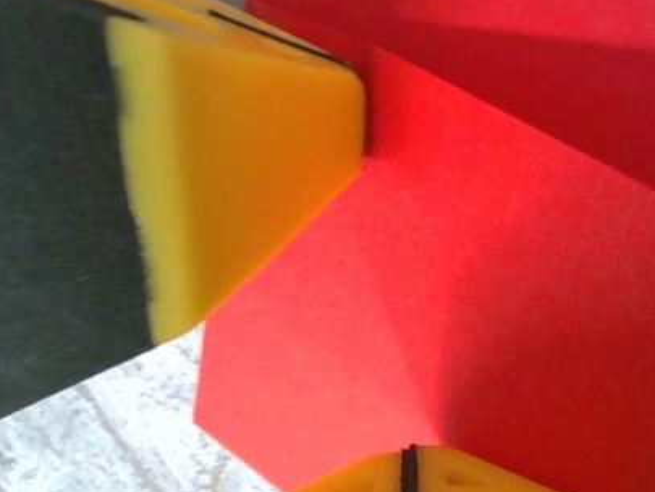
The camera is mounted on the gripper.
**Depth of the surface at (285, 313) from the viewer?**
About 12.0cm

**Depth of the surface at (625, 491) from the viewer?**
About 8.4cm

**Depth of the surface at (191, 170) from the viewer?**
About 6.7cm

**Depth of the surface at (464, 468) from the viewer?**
About 8.1cm

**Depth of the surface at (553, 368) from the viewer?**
About 8.7cm

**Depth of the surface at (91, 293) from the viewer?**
About 7.0cm

